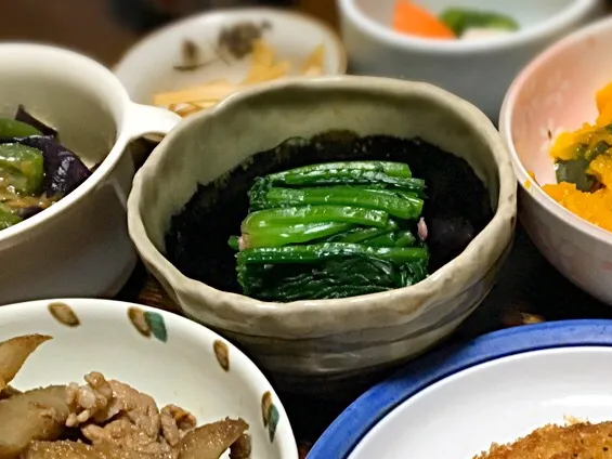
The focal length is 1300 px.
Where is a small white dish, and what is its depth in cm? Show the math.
Position in the image: (215, 50)
Opposite edges: (113, 69), (334, 33)
Span in the image = √((334 − 113)² + (69 − 33)²) = 224 px
Real span ≈ 9.1 cm
Distance = focal length × real span ÷ span in the image = 1300 × 9.1 ÷ 224 = 52.8 cm
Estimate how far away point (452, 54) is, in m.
0.461
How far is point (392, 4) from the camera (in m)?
0.537
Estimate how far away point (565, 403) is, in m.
0.397
